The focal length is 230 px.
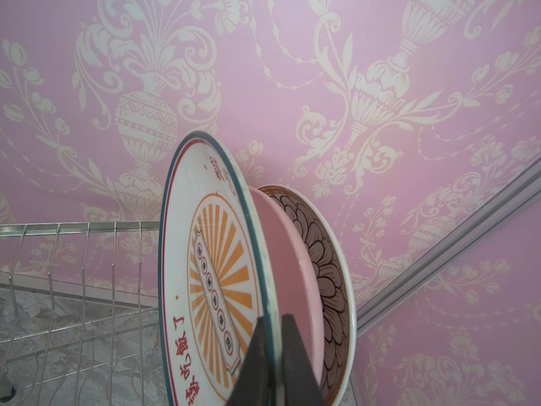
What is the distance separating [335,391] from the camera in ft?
0.52

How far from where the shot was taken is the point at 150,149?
339mm

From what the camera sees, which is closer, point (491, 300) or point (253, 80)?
point (253, 80)

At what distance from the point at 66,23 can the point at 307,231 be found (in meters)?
0.34

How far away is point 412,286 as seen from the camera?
21.12 inches

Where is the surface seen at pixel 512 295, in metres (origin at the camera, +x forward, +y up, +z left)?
(0.386, -0.148, -0.416)

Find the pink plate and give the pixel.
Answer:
(284, 263)

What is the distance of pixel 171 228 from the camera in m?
0.20

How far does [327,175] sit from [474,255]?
350 millimetres

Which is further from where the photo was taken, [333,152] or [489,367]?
[489,367]

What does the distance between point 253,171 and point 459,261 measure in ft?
1.53

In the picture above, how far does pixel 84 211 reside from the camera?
399mm

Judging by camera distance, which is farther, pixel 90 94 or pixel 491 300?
pixel 491 300

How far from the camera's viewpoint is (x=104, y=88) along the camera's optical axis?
289 mm

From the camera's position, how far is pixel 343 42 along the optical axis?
268 mm

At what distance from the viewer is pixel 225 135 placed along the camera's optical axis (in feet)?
1.08

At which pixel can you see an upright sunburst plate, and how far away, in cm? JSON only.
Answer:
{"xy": [214, 267], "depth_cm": 15.7}

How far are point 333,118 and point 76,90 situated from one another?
1.109 ft

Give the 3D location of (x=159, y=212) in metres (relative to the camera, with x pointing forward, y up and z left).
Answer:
(0.410, -0.016, 0.198)
